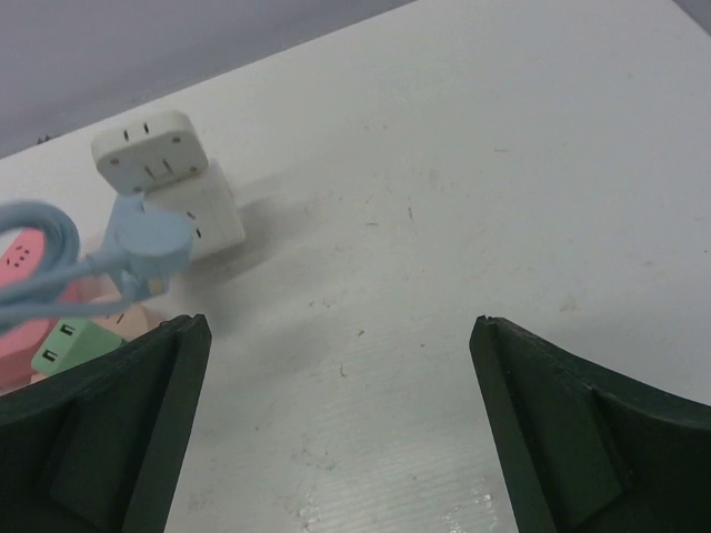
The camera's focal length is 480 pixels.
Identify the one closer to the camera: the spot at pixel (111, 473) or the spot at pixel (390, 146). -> spot at pixel (111, 473)
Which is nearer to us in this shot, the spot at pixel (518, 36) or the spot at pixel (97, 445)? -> spot at pixel (97, 445)
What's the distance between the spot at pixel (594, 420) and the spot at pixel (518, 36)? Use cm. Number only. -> 44.0
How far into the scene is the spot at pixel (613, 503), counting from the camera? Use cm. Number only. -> 7.4
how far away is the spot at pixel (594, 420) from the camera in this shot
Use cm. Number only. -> 8.0
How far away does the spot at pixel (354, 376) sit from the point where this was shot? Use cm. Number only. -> 31.0
